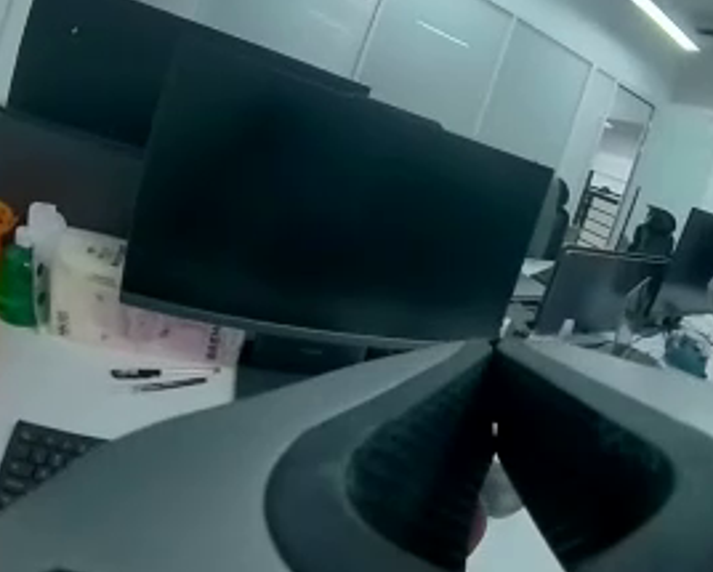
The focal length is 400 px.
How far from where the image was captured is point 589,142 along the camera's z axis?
3680 millimetres

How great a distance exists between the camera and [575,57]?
3.130 m

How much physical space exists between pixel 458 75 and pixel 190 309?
3.156 m

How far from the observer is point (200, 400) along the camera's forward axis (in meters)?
0.591

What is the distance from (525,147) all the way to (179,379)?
12.122 feet

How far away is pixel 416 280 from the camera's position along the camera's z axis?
1.899 feet

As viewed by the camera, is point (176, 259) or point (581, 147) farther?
point (581, 147)

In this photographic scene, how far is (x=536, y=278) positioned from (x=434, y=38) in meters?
2.337

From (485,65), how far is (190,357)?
3.315 metres

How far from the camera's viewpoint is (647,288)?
0.936 meters

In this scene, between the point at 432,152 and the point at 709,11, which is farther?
the point at 709,11

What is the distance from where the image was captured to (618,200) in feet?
13.620

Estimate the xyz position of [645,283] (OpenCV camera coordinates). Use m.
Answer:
(0.721, 0.038, 0.879)

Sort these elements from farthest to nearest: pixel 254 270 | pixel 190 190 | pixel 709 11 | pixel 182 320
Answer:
1. pixel 709 11
2. pixel 182 320
3. pixel 254 270
4. pixel 190 190

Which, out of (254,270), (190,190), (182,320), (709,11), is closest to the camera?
(190,190)

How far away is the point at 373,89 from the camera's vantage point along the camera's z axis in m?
2.862

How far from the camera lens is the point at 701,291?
1.071 metres

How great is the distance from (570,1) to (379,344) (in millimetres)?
4022

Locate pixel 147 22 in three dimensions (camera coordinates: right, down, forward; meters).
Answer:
(-0.377, -0.394, 0.576)

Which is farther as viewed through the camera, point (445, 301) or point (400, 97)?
point (400, 97)

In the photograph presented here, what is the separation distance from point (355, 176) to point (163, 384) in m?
0.390

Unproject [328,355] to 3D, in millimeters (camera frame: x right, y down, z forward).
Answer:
(-47, 113, 708)

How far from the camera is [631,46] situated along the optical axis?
3.223m
